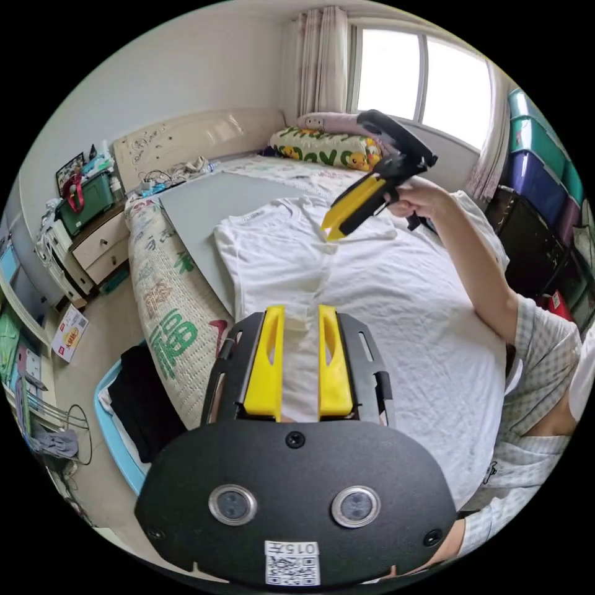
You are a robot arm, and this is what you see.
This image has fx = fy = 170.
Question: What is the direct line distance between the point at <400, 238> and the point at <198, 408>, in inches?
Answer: approx 28.9 in

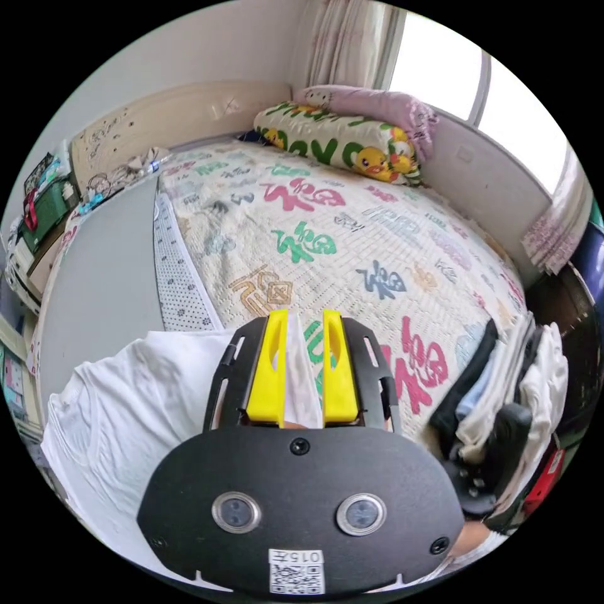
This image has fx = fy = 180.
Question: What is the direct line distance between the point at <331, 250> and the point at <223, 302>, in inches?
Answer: approx 11.2 in

